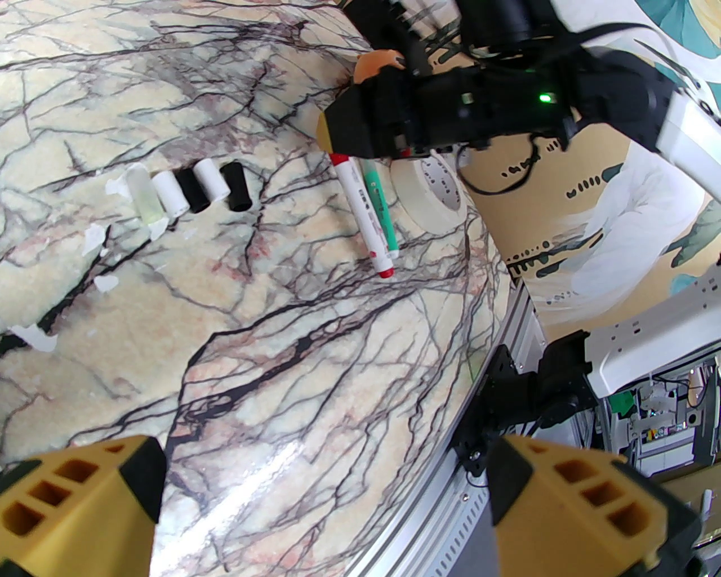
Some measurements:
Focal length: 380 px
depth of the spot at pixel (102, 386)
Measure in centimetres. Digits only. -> 17.4
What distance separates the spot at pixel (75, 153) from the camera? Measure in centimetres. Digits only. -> 20.0
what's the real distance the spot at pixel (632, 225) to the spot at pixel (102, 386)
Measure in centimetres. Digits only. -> 73.6
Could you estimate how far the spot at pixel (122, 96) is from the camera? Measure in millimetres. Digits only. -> 236
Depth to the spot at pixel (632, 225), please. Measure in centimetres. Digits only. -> 47.5
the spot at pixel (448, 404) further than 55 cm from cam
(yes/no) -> no
